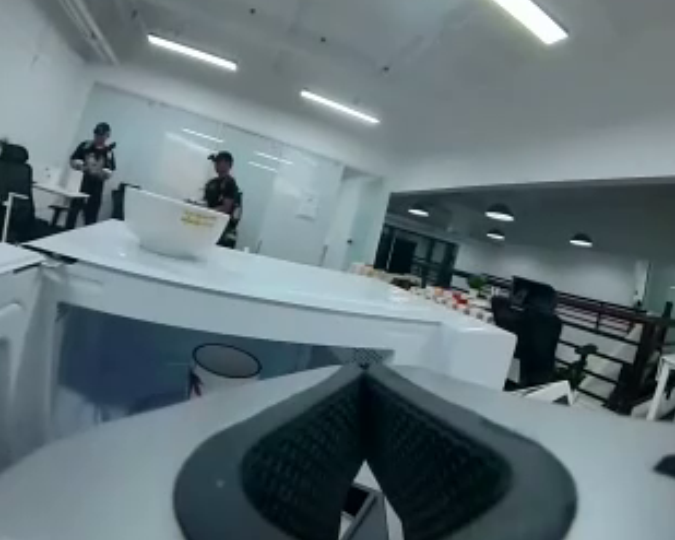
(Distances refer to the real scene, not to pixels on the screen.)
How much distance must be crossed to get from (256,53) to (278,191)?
90.21 inches

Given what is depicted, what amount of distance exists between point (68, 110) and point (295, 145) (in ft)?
11.80

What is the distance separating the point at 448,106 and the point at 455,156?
0.92 metres

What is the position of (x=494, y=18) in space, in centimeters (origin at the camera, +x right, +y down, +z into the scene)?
(165.1, -259.4, 259.4)

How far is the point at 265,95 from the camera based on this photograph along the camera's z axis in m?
4.96

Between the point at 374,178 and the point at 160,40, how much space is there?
393.0 centimetres

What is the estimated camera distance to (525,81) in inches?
123.10

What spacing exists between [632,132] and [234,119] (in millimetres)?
5264

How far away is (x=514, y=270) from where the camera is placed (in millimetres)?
6252

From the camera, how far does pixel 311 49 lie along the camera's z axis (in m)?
4.05

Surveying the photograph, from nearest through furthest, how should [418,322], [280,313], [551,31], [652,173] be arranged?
[280,313], [418,322], [551,31], [652,173]

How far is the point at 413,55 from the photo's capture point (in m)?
3.65

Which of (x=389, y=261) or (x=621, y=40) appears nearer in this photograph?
(x=621, y=40)

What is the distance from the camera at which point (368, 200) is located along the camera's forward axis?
553.7cm

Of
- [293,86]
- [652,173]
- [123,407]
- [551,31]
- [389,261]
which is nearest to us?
[123,407]

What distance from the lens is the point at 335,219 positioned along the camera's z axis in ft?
18.27

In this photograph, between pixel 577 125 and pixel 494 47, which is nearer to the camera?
pixel 577 125

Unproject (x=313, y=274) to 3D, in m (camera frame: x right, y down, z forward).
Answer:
(-0.032, 0.006, 0.443)

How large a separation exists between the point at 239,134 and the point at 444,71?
3.34m

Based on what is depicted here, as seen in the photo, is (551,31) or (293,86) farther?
(293,86)

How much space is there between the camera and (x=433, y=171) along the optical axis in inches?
175.95

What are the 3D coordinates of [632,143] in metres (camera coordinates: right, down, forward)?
(2.556, -0.992, 2.081)

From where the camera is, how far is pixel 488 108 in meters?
3.65
